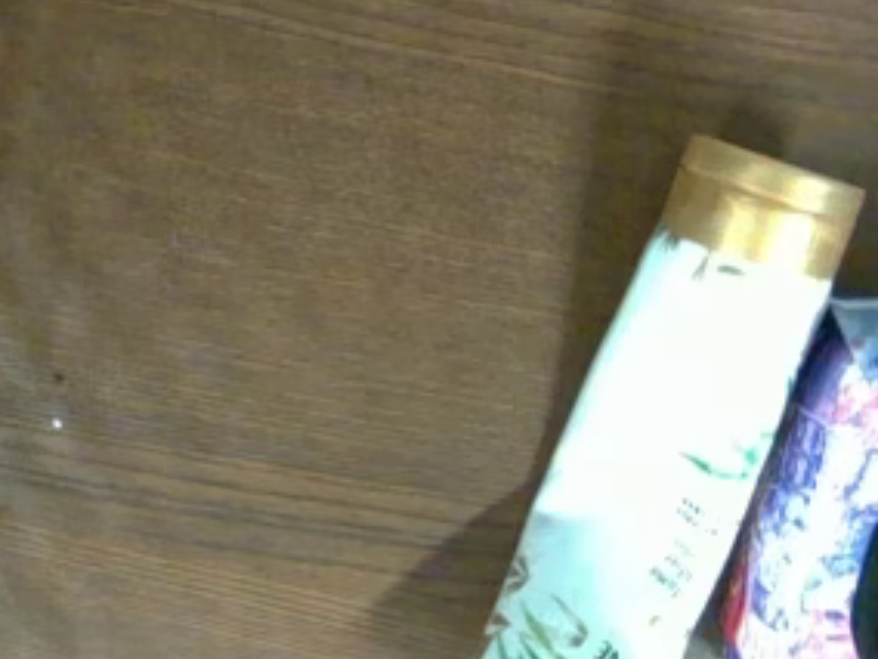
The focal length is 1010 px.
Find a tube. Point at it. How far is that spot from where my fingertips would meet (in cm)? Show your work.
Where the fingertips would meet: pixel (357, 583), depth ≈ 9.5 cm
Tube: pixel (644, 499), depth ≈ 27.7 cm
Forward = object depth - fingertip depth = 27.7 - 9.5 = 18.2 cm
Right of the fingertips ≈ 7.7 cm
Down from the fingertips ≈ 4.1 cm
Straight-line distance = √(forward² + right² + down²) = √(18.2² + 7.7² + 4.1²) = 20.2 cm
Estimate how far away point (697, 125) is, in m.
0.300
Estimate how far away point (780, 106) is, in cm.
29.7
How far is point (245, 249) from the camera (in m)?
0.321
